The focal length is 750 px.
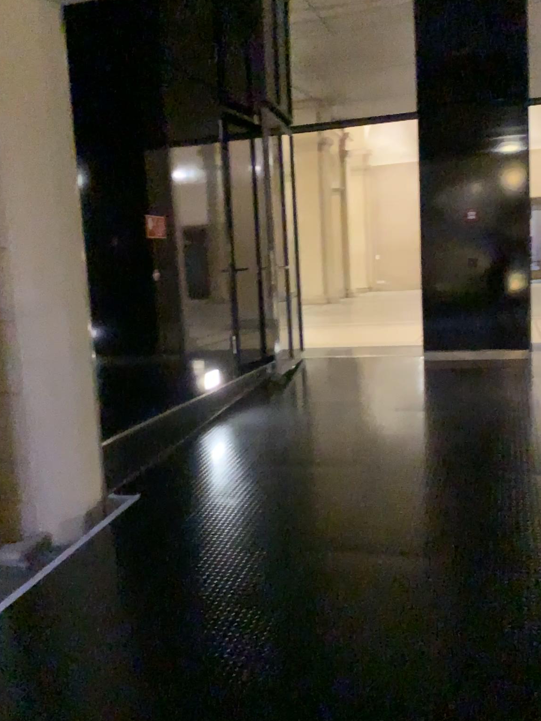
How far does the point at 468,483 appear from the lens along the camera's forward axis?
4252 mm

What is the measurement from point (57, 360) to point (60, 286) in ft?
1.35

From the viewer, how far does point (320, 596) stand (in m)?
3.08

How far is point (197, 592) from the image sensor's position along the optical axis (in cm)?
319

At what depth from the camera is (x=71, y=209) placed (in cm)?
413

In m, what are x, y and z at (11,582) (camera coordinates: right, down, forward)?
(-1.26, 1.07, 3.62)

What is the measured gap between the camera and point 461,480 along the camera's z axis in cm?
432

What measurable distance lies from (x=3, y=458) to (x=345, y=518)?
1.97 m

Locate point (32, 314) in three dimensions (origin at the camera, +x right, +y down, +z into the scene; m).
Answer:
(-1.32, -0.25, 4.14)

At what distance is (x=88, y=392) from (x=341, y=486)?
154 centimetres

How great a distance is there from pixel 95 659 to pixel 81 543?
131 centimetres

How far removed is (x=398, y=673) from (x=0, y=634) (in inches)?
63.0

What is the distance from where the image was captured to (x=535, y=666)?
252cm

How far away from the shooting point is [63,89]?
159 inches

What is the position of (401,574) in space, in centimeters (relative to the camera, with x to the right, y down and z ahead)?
(56, 92, 323)

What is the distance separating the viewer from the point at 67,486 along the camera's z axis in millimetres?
4210

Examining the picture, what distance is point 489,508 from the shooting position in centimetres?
390
